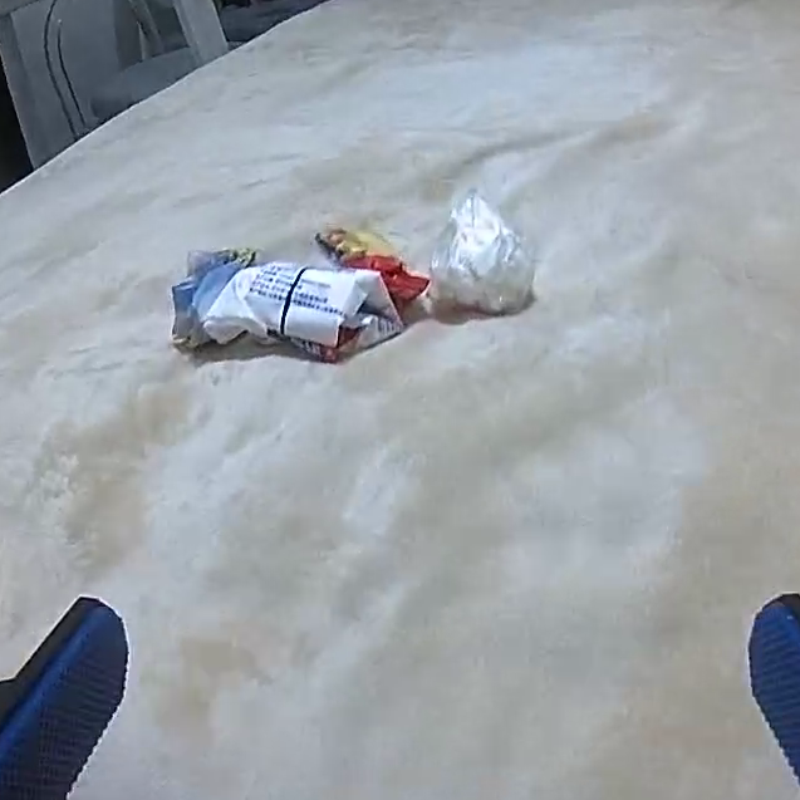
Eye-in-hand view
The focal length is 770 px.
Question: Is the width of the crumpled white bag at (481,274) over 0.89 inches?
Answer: Yes

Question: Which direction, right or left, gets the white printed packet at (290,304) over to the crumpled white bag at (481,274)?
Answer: right

